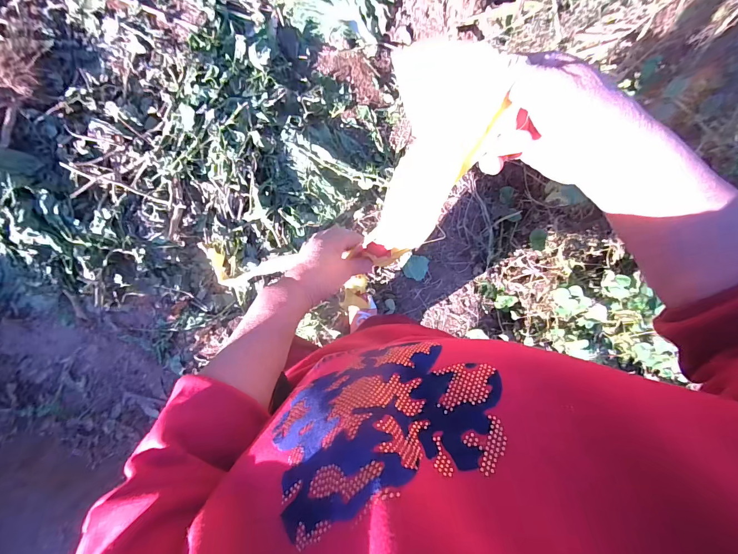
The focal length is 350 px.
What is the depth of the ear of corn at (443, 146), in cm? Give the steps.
Endpoints: (428, 39), (394, 260)
True span ~ 20.9 cm
Span in the image = sqrt((428 - 394)**2 + (260 - 39)**2) = 224 px
Distance from the camera = focal length * true span / span in the image = 350 * 20.9 / 224 = 32.7 cm
